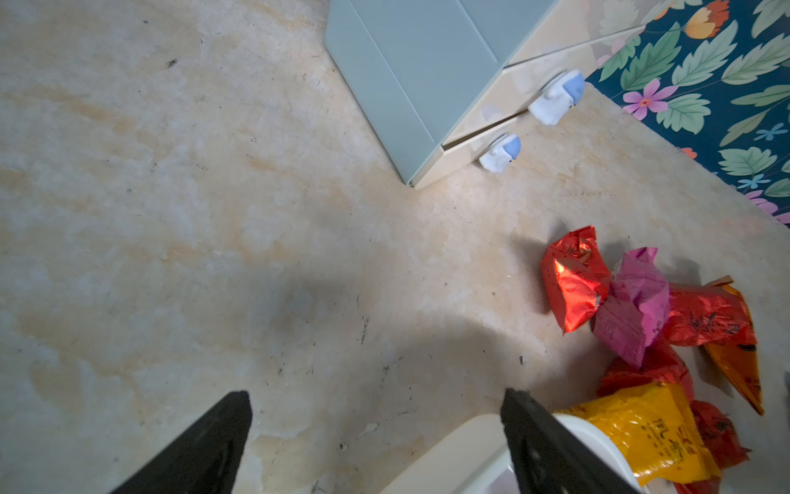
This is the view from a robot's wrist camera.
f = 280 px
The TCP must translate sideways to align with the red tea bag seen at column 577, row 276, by 14.3 cm to the right.
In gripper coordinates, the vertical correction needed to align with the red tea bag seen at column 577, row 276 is 2.3 cm down.
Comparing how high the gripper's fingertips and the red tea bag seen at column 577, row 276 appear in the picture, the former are lower.
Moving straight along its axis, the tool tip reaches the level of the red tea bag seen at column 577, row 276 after 11.1 cm.
